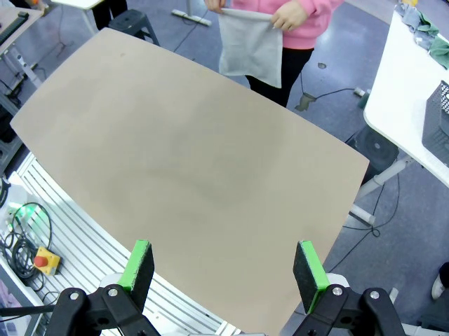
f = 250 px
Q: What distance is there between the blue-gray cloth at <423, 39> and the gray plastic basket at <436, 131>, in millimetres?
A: 801 millimetres
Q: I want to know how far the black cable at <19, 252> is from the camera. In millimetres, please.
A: 699 millimetres
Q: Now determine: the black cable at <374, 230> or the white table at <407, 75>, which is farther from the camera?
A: the black cable
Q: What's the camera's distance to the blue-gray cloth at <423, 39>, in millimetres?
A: 963 millimetres
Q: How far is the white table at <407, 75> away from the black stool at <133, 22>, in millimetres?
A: 1851 millimetres
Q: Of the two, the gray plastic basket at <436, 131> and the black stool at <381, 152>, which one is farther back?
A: the black stool
